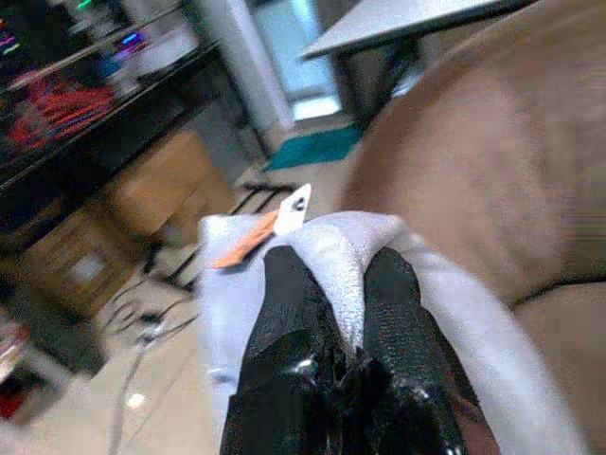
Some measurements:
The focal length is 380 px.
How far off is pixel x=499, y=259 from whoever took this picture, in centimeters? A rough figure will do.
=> 52 centimeters
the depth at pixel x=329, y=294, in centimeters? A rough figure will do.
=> 7 centimeters
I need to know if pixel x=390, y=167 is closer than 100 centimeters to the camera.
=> yes
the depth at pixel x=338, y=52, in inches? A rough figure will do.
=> 32 inches
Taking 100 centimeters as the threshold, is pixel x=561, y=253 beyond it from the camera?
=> no
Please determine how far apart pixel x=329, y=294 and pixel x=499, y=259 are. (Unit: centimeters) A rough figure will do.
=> 52 centimeters
